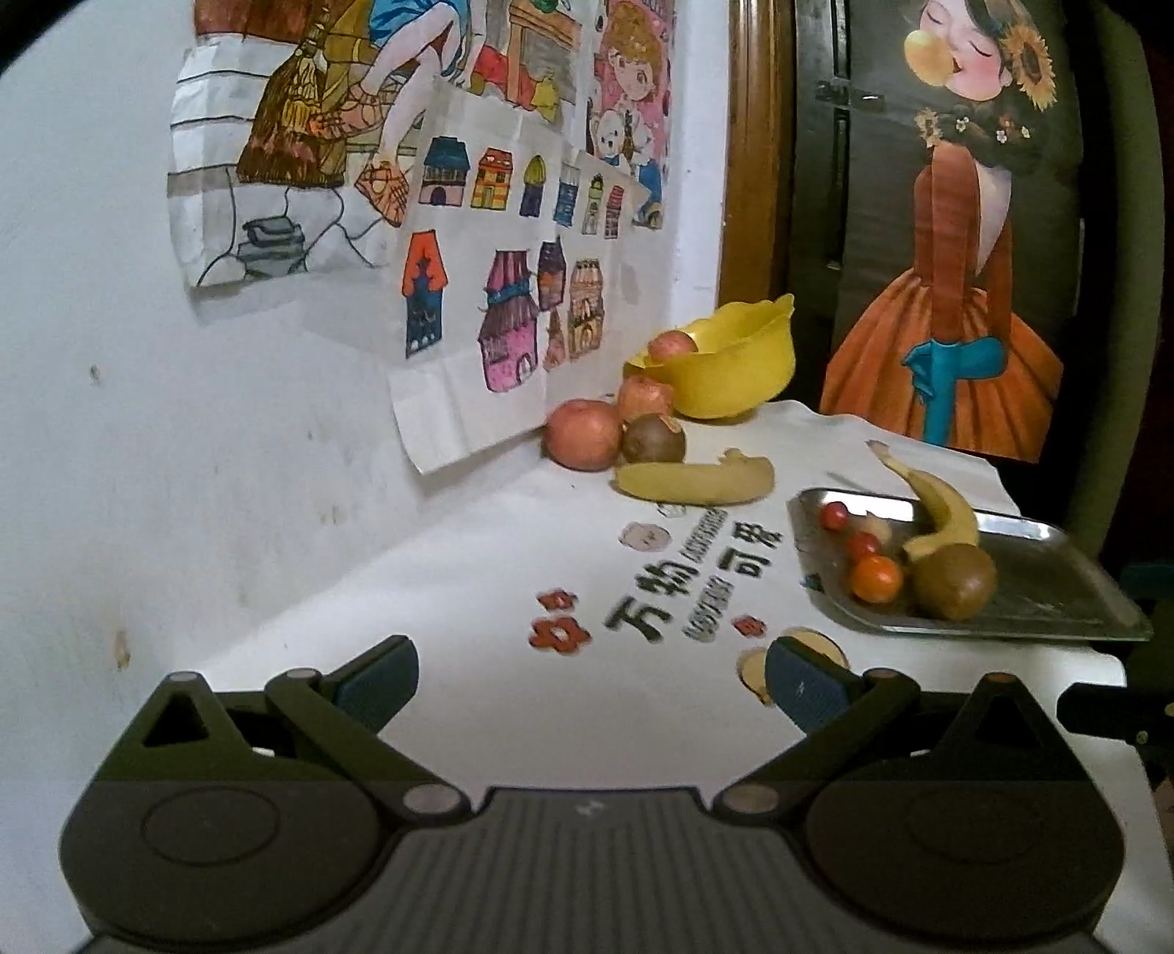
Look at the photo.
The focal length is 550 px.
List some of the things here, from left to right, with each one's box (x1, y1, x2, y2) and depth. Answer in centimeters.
1. children's drawing poster: [390, 87, 657, 473]; 39.9 cm
2. red apple: [544, 399, 622, 471]; 45.5 cm
3. children's drawing poster: [586, 0, 675, 228]; 48.8 cm
4. yellow banana: [615, 448, 775, 506]; 42.6 cm
5. red apple: [616, 374, 674, 423]; 57.8 cm
6. brown kiwi: [621, 414, 687, 463]; 45.0 cm
7. yellow plastic bowl: [624, 294, 795, 419]; 55.5 cm
8. red apple: [647, 329, 699, 363]; 63.2 cm
9. woman portrait poster: [820, 0, 1062, 462]; 89.0 cm
10. red cherry tomato: [820, 501, 850, 531]; 39.6 cm
11. red cherry tomato: [846, 531, 881, 564]; 34.9 cm
12. yellow banana: [867, 440, 979, 563]; 35.9 cm
13. brown kiwi: [911, 543, 997, 622]; 26.7 cm

